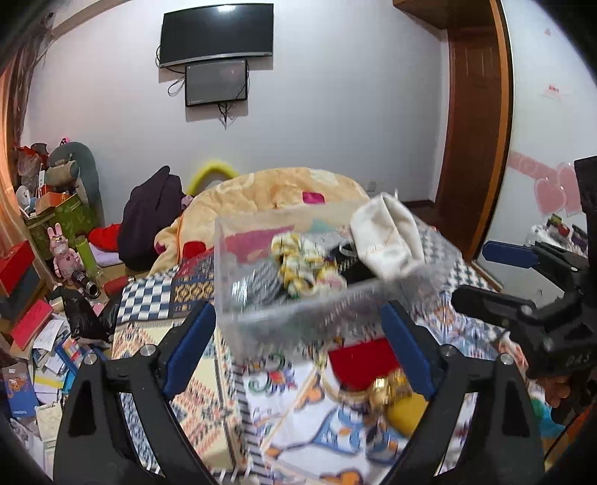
### When you look at this photo, can you tell me which of the two, the spot at [283, 260] or the spot at [259, 163], is positioned farther away from the camera that took it?
It's the spot at [259, 163].

### the spot at [434, 144] vs the spot at [254, 316], which is further away
The more distant is the spot at [434, 144].

### how far between the spot at [259, 163] and the spot at [275, 314]
In millimetres, please.
Looks like 1527 millimetres.

### Under 2000 millimetres from the camera, the spot at [130, 189]? Reply YES or NO.
YES

### Can you tell how far the spot at [253, 385] is from the camera (millimetres)?
Approximately 176 millimetres.

### In the actual world, the spot at [253, 385] is how far from the spot at [434, 144] (millimetres)?
That's roughly 2520 millimetres.

